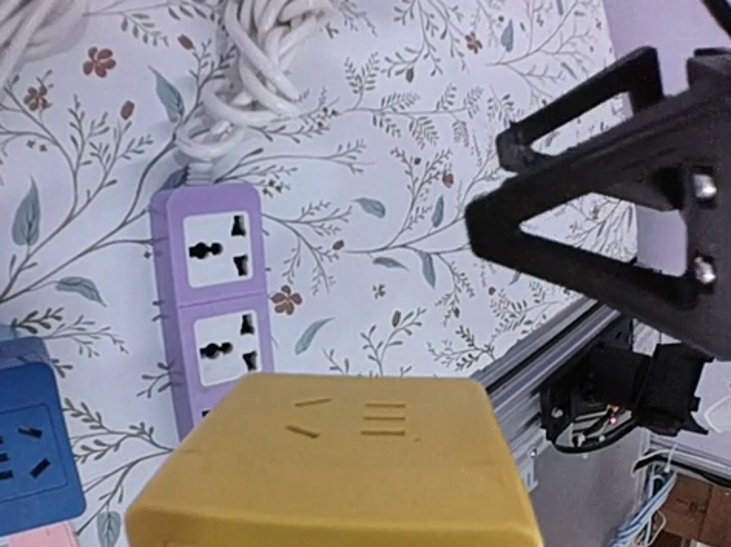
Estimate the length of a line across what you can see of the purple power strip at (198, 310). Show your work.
True size: about 5.4 cm
Endpoints: (161, 314), (267, 304)
Apparent size = sqrt((267 - 161)^2 + (314 - 304)^2) = 106 px
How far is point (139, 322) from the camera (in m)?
0.260
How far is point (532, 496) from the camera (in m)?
0.508
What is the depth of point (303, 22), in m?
0.244
